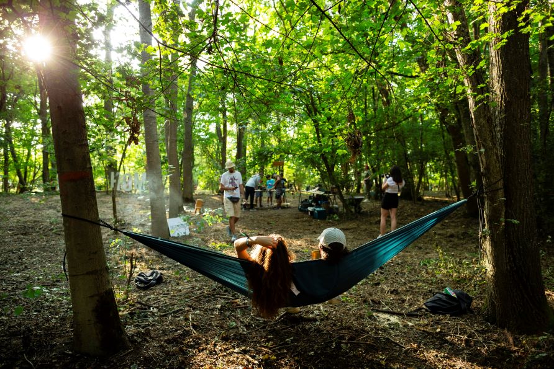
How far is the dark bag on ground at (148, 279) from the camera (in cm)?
291.0
